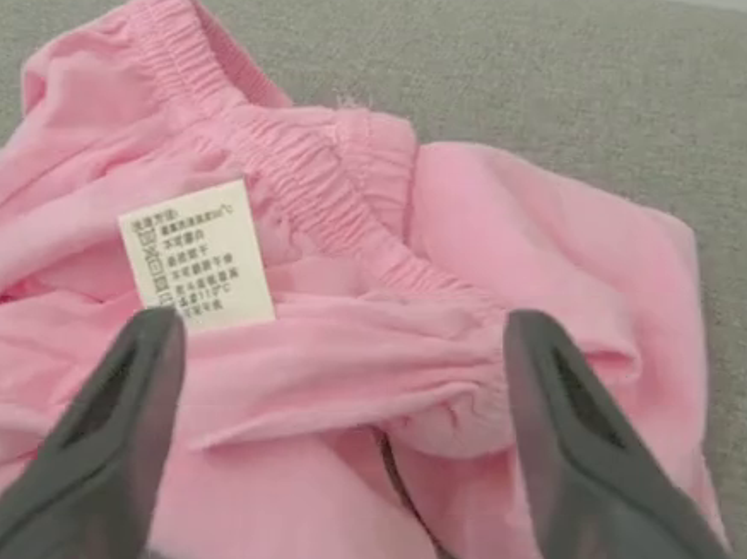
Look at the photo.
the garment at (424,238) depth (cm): 20.8
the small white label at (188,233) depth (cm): 15.6
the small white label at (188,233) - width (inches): 0.9
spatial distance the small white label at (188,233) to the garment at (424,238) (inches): 2.8
